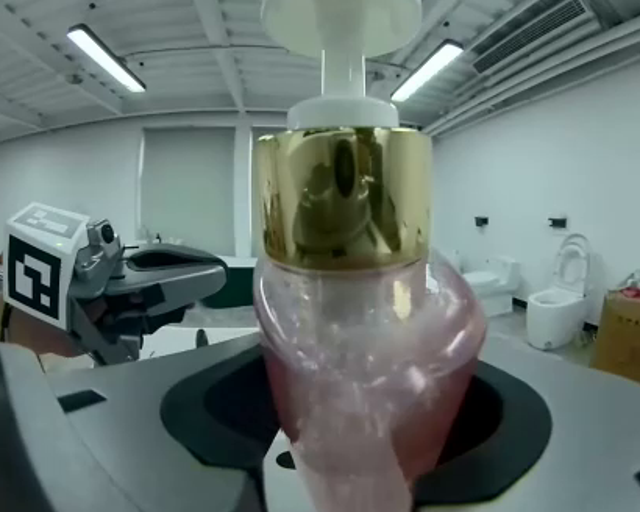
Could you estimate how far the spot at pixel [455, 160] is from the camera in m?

3.06 metres

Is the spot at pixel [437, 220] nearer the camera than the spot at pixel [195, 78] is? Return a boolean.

false

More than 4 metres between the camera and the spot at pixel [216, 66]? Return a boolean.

false

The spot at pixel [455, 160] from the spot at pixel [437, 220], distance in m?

1.12 metres

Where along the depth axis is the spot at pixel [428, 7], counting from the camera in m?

0.97 metres

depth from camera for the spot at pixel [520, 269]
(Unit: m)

2.19 metres

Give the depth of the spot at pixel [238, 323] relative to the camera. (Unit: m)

2.55 metres

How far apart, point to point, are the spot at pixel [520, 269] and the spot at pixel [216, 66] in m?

4.25 metres

